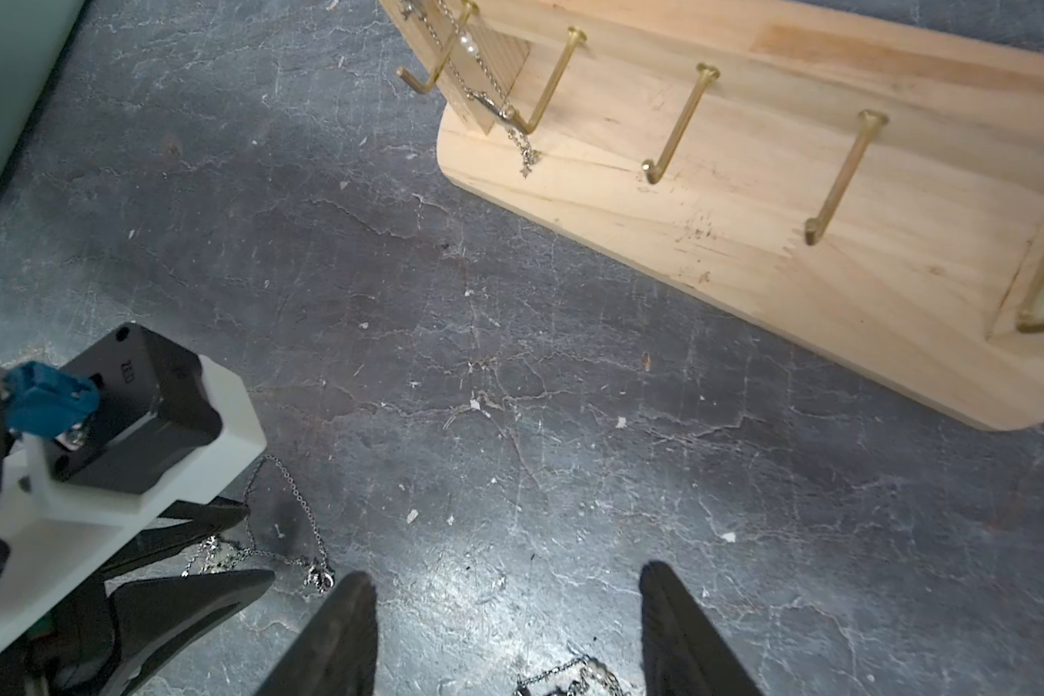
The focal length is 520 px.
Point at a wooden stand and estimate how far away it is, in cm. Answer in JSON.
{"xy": [1005, 289], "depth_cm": 16.9}
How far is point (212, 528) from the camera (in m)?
0.244
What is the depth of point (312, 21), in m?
0.317
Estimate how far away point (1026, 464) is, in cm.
16.6
